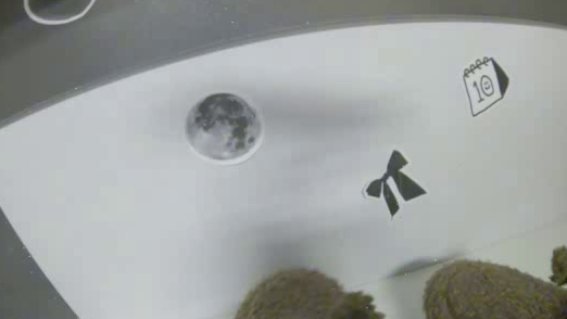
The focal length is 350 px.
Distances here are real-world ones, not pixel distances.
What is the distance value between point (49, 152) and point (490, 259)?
0.314 m

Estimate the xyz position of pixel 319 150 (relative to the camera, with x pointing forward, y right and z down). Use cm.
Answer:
(18.9, 2.0, -0.6)

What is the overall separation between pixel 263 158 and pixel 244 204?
32mm

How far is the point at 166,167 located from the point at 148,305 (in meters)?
0.120

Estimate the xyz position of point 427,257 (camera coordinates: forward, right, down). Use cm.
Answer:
(23.4, 11.0, 7.7)

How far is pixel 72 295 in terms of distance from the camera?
19.7 cm

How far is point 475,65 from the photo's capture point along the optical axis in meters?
0.185

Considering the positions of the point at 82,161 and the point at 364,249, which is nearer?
the point at 82,161

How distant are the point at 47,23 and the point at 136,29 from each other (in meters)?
0.050

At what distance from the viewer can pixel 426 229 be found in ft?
0.734

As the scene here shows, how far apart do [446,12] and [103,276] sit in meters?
0.287

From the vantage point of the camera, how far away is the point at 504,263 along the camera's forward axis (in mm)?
219

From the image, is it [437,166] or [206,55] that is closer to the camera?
[206,55]

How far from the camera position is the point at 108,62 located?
6.01 inches

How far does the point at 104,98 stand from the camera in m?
0.159

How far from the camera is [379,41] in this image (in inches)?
6.81

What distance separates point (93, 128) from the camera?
0.163 m

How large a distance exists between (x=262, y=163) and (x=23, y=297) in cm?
18.0

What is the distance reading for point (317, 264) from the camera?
0.715 ft

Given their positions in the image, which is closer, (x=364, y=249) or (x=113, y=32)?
(x=113, y=32)

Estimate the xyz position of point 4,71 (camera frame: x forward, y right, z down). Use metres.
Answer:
(0.138, -0.144, -0.064)
